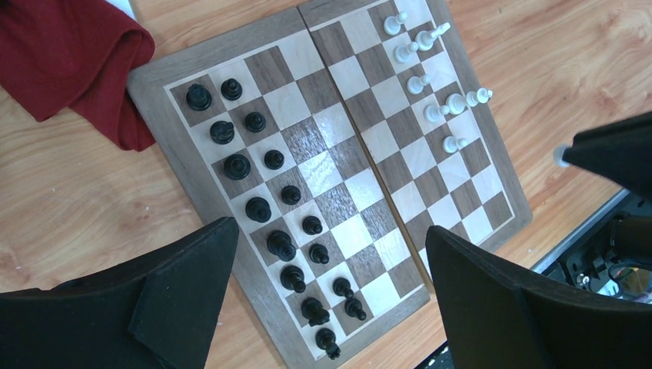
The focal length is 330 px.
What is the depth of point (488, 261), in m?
0.10
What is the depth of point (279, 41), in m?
0.26
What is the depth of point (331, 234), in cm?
28.3
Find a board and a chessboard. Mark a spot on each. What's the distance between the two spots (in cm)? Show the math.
Board: pixel (265, 55), depth: about 26.0 cm
Chessboard: pixel (367, 167), depth: about 29.1 cm
Offset across the image: about 12.0 cm
Depth offset = 29.1 - 26.0 = 3.1 cm
Straight-line distance = sqrt(offset across the image^2 + depth offset^2) = sqrt(12.0^2 + 3.1^2) = 12.4 cm
